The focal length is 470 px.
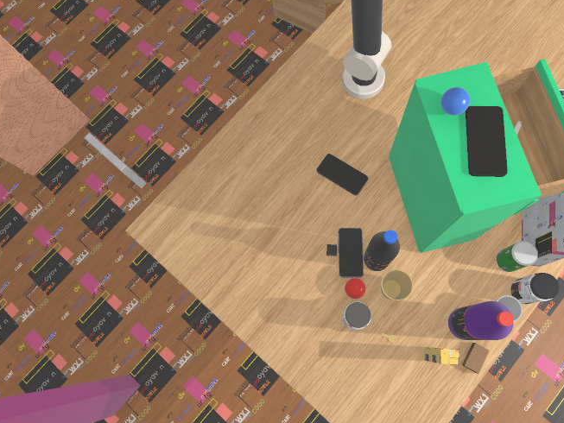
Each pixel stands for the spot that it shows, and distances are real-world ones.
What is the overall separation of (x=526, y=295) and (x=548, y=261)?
0.115 m

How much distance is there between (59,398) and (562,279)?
6.888 feet

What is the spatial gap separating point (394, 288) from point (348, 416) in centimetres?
37.0

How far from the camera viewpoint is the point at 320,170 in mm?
1441

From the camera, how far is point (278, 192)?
1.442m

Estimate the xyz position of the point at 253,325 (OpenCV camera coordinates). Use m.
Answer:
(-0.082, 0.330, 1.341)

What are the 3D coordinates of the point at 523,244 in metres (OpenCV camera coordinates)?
(0.633, 0.087, 1.217)

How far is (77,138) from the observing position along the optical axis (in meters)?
2.505

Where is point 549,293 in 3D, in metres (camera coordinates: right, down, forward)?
(0.671, 0.205, 1.164)

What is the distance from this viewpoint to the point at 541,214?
123.0 centimetres

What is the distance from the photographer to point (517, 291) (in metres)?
1.254

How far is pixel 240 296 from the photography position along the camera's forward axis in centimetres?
136.7

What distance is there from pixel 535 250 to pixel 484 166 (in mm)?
406

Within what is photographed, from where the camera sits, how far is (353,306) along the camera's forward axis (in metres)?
1.187

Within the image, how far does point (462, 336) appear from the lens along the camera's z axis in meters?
1.219

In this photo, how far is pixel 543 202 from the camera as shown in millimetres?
1223

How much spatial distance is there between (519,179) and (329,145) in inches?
25.05

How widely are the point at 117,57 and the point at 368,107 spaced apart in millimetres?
1732
